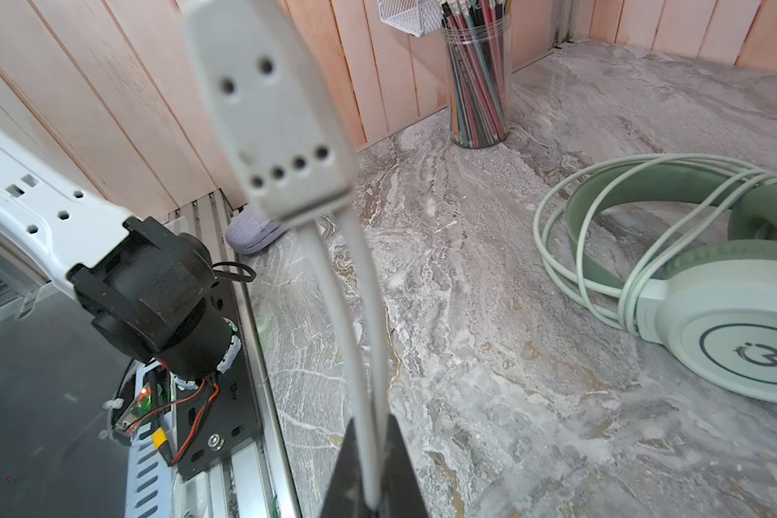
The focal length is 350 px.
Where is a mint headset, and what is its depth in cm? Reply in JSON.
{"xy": [770, 308], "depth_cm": 18.3}
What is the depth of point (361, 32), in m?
0.577
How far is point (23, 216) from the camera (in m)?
0.231
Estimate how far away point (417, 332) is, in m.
0.326
